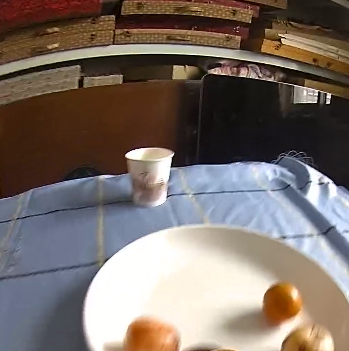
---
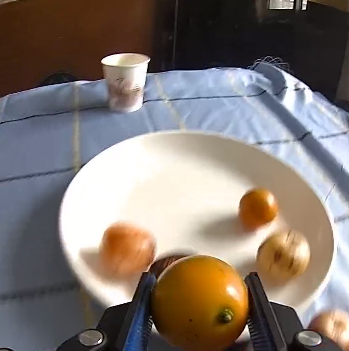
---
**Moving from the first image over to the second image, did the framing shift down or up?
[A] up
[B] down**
[B]

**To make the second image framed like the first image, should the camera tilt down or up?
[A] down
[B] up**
[B]

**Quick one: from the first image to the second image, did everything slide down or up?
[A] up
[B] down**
[A]

